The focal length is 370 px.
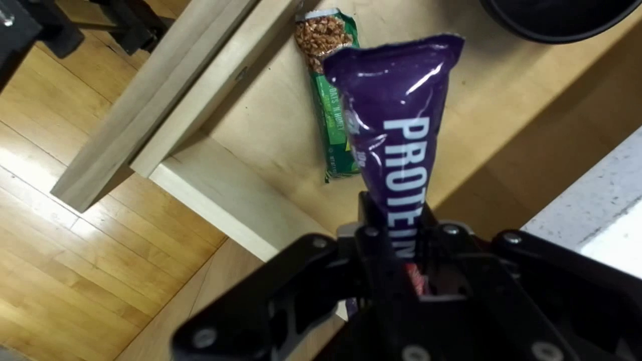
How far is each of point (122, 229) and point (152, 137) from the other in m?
1.035

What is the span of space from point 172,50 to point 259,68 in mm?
112

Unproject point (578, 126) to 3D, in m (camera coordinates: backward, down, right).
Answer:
(-0.312, -0.043, 0.216)

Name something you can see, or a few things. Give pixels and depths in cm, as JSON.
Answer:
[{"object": "purple packet", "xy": [396, 133], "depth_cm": 12.3}]

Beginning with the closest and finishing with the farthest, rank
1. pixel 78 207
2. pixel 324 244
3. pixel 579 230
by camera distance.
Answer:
1. pixel 324 244
2. pixel 579 230
3. pixel 78 207

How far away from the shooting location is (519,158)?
0.320 meters

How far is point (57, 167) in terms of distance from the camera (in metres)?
1.017

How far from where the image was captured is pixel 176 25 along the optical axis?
173 mm

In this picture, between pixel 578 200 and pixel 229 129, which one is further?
pixel 229 129

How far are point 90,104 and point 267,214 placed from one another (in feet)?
3.033

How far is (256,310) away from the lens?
0.090m

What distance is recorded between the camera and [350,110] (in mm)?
123

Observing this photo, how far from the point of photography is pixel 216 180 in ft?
0.827

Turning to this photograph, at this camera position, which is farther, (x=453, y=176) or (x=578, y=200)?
(x=453, y=176)

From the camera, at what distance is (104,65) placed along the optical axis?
0.929m

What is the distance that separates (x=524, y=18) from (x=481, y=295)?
0.228 m

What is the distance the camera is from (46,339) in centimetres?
121.0

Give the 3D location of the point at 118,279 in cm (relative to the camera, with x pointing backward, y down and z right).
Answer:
(-114.7, 32.2, -64.6)
